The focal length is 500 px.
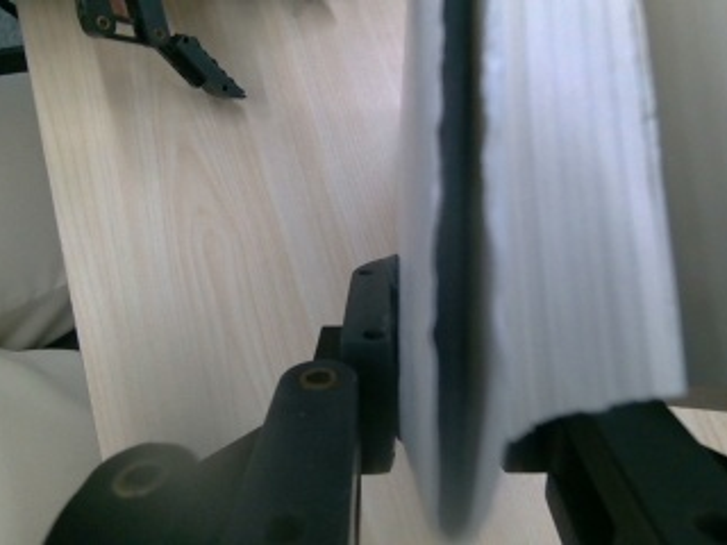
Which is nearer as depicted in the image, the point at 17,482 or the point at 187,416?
the point at 187,416

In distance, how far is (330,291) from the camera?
246mm

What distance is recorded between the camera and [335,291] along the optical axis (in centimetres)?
24.6

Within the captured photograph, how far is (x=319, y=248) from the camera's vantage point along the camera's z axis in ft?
0.825

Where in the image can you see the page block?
(575, 228)

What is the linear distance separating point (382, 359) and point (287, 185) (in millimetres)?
193

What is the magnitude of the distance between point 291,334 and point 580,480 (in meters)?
0.188

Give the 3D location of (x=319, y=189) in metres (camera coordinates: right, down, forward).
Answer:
(-0.023, -0.043, 0.258)

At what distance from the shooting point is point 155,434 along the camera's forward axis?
0.235 m

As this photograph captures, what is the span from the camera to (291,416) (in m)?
0.065

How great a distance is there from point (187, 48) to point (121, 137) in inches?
2.95

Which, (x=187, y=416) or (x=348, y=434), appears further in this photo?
(x=187, y=416)

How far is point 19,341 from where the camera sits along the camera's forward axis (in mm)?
393

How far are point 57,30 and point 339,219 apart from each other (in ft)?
0.646

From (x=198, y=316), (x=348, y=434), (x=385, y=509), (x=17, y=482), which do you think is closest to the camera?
(x=348, y=434)

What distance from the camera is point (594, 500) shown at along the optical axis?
0.064 m

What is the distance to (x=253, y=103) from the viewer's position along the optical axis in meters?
0.270

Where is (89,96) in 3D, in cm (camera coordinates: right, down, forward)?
(-14.9, -9.6, 27.6)
